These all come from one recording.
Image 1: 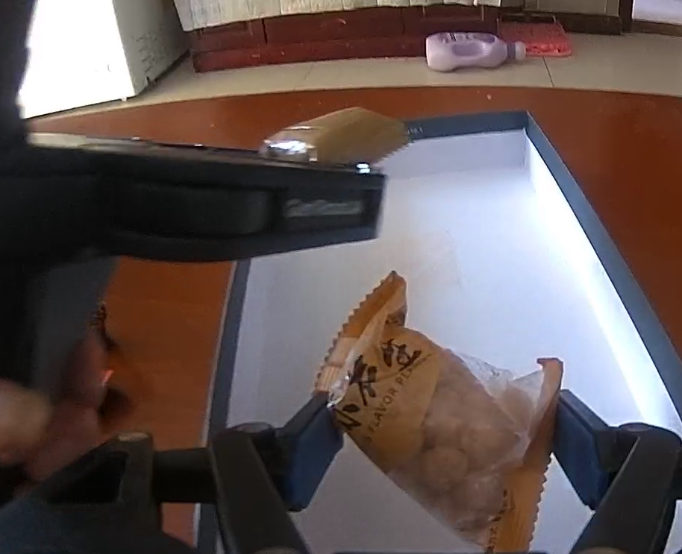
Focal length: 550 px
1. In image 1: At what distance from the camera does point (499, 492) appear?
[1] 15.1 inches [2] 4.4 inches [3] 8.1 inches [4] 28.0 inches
[2] 4.4 inches
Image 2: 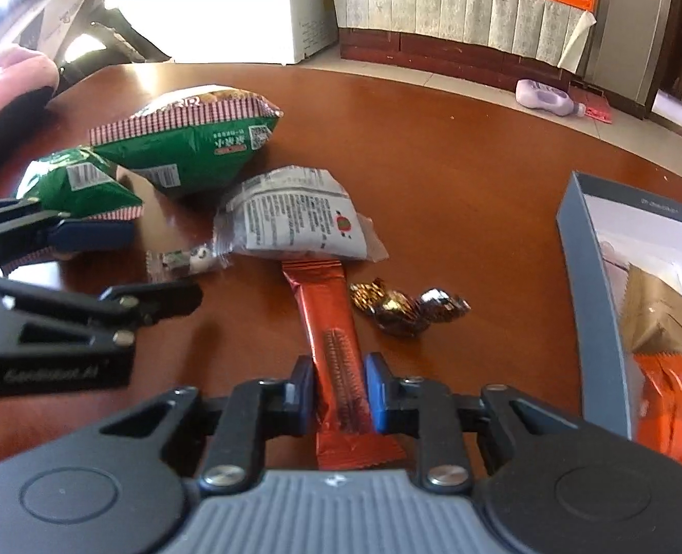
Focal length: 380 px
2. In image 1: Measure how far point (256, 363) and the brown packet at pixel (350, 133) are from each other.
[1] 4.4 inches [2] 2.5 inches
[1] 4.4 inches
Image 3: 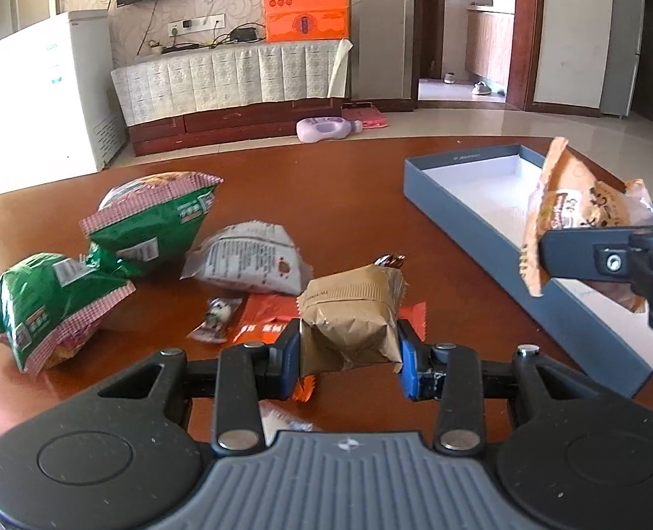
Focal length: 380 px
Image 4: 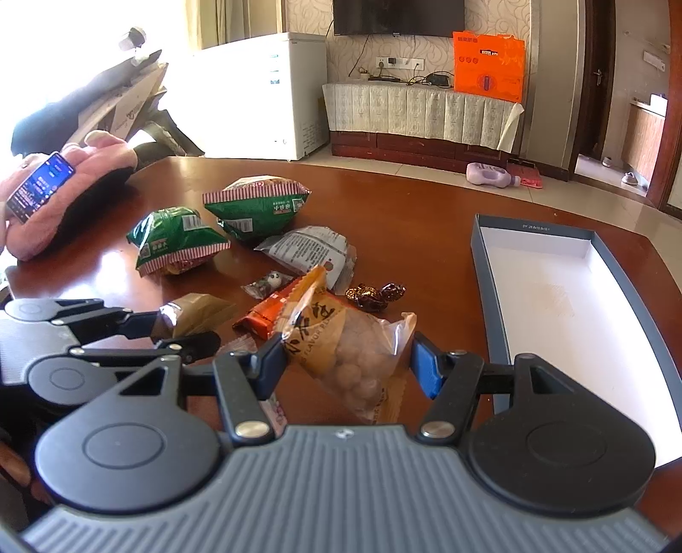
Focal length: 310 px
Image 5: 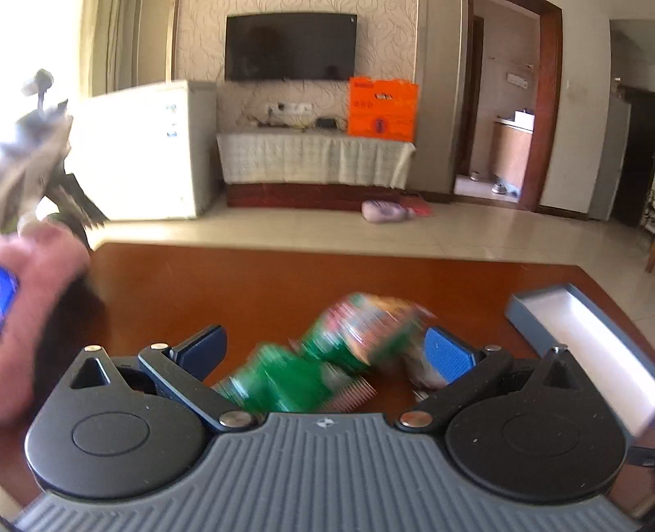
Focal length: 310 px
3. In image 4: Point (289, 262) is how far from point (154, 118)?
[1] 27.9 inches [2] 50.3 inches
[2] 50.3 inches
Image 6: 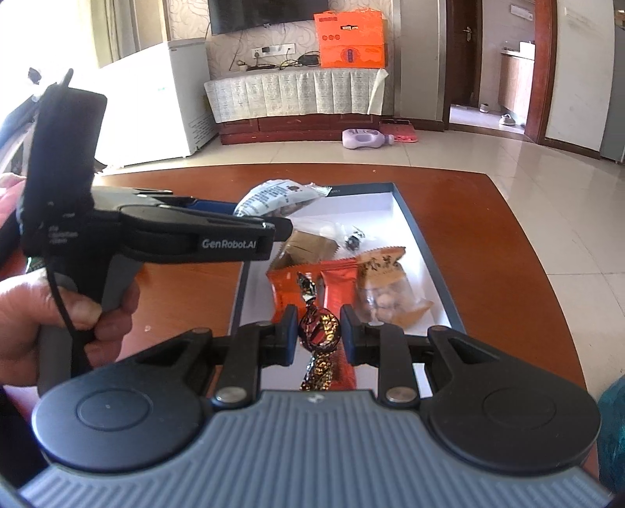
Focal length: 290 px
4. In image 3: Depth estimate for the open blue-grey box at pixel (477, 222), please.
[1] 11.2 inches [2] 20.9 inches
[1] 11.2 inches
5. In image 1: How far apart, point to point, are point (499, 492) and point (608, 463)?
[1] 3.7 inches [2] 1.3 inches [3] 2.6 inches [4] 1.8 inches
[2] 1.3 inches
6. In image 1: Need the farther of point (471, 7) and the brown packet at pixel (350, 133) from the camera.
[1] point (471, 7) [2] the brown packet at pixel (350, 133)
[1] point (471, 7)
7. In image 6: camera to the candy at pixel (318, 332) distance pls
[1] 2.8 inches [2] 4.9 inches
[2] 4.9 inches
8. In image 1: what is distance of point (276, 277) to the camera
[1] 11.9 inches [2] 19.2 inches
[1] 11.9 inches
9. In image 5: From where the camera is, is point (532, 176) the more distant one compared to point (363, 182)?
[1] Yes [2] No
[1] Yes
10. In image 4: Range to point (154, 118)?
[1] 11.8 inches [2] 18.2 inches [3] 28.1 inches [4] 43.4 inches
[4] 43.4 inches
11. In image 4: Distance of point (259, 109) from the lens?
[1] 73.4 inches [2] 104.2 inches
[1] 73.4 inches
